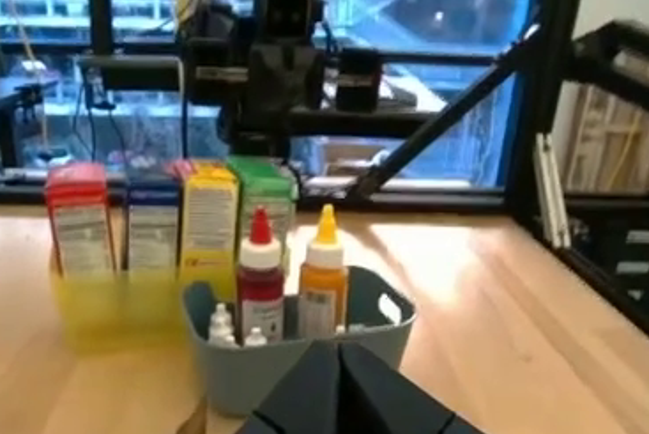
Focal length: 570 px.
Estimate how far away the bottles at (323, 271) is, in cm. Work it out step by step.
Physical size ≈ 3.0 cm
Endpoints: (301, 270), (345, 272)
Size in pixels = √((345 − 301)² + (272 − 270)²) = 44 px
Depth = focal length × physical size ÷ size in pixels = 570 × 3.0 ÷ 44 = 38.9 cm
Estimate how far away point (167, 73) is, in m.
1.151
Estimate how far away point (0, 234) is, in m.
0.654
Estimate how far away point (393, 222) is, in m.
0.741
